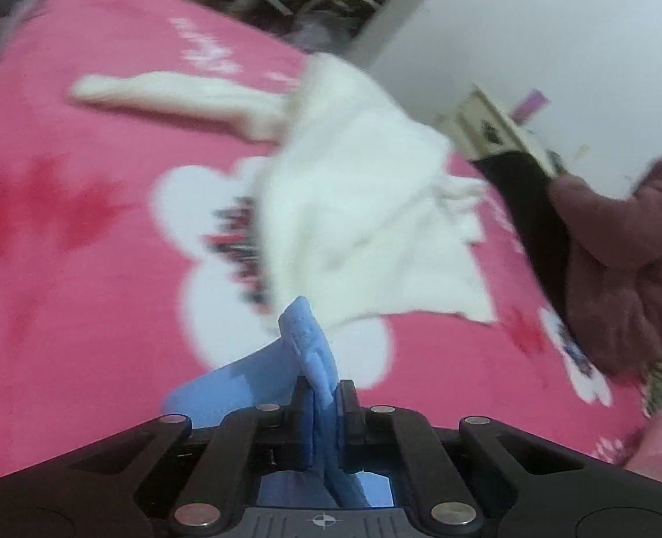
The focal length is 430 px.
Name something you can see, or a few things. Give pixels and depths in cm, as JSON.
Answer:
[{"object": "cream white garment", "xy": [359, 207], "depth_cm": 37.6}, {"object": "pink flowered blanket", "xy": [6, 277], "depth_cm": 17.9}]

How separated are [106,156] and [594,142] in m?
1.771

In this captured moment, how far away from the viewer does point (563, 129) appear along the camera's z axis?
4.870ft

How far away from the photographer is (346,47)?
6.005ft

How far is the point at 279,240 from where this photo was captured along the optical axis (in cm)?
31.2

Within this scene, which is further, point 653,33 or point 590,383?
point 653,33

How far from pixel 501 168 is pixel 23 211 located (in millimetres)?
882

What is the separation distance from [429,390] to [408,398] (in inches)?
1.12

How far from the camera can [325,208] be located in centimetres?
34.9

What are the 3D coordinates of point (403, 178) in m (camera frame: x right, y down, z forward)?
(0.072, -0.091, 0.420)

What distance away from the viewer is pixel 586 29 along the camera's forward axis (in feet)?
4.080

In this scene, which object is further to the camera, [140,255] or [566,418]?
[566,418]

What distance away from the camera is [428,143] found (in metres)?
0.466

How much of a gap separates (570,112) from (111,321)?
1753mm

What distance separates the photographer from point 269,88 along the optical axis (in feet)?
1.560

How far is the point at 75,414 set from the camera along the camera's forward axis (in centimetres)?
16.8

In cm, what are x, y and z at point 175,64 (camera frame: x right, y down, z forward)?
(-16.1, -21.5, 39.5)
